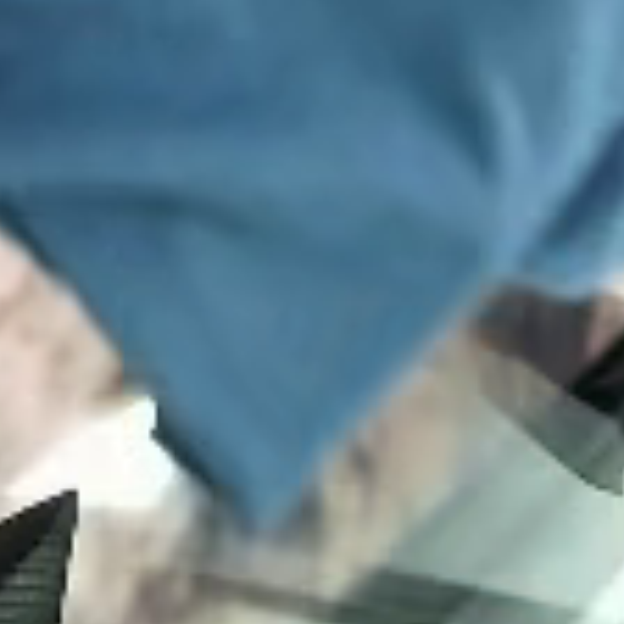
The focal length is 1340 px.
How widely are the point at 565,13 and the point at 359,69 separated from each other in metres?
0.065

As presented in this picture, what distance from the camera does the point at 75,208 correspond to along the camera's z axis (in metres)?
0.235

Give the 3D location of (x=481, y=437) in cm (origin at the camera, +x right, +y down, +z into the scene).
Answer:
(4.5, 3.3, 35.6)

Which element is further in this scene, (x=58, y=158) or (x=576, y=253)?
(x=576, y=253)

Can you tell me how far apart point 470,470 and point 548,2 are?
0.413 feet

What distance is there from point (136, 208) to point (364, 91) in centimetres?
5.7

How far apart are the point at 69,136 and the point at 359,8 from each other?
7.0 cm

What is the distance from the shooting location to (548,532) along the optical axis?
39.8 centimetres

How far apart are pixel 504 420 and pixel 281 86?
141 millimetres

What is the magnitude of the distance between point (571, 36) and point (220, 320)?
112 millimetres

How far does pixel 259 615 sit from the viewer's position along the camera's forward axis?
0.309m

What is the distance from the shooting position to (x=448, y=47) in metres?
0.286

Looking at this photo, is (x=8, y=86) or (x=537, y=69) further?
(x=537, y=69)

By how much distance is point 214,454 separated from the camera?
28.0 centimetres

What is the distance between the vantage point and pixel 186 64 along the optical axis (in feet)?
0.790

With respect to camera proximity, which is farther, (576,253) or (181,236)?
(576,253)

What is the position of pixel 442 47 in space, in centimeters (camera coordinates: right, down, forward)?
(2.8, -5.6, 28.5)

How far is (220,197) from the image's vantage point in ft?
0.836

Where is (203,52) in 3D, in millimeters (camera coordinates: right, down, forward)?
(-20, -47, 242)

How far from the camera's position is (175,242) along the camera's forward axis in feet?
0.830

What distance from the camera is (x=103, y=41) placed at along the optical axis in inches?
8.95
